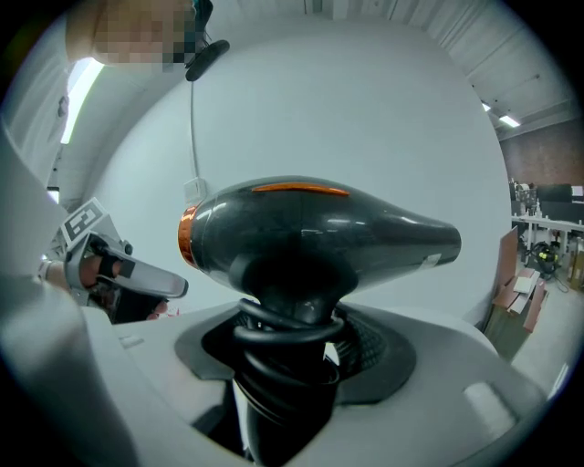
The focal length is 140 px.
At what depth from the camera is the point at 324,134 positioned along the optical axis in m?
0.43

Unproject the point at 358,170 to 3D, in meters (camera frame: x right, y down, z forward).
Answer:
(0.233, -0.221, 0.437)

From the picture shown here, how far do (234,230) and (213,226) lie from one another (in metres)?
0.01

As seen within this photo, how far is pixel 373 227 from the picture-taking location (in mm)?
77

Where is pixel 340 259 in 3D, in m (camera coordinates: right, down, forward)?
(0.029, 0.016, 0.080)

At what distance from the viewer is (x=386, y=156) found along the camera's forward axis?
0.41 meters

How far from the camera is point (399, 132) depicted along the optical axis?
1.283 feet

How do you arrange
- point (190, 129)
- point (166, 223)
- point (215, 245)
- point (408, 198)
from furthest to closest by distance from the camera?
point (166, 223) → point (190, 129) → point (408, 198) → point (215, 245)

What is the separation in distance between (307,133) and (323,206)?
500 millimetres

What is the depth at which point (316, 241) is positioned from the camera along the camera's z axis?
0.250 ft

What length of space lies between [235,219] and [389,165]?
1.881 ft

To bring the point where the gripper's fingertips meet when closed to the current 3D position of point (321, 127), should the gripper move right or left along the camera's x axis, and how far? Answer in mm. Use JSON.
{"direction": "right", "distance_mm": 115}

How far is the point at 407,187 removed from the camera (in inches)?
16.51

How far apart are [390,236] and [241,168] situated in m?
0.54

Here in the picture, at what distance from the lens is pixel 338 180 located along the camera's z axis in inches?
17.71

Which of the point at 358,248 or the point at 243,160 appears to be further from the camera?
the point at 243,160

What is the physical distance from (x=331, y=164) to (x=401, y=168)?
0.909 ft

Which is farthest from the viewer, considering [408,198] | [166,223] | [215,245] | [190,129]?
[166,223]

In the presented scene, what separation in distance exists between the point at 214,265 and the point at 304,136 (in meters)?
0.53

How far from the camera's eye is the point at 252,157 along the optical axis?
0.47 metres

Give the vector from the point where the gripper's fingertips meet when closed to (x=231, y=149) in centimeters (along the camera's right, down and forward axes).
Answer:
(-23.5, -38.7, 37.0)

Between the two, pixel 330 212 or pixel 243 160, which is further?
pixel 243 160

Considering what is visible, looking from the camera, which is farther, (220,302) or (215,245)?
(220,302)

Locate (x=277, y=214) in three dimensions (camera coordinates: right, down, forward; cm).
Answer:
(-0.8, -1.0, 7.5)

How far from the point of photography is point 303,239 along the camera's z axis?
7.6 cm

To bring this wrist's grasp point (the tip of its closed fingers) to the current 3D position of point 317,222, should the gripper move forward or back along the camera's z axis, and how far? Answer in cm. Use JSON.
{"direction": "back", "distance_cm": 3.0}

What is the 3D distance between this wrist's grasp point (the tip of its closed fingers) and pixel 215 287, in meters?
0.61
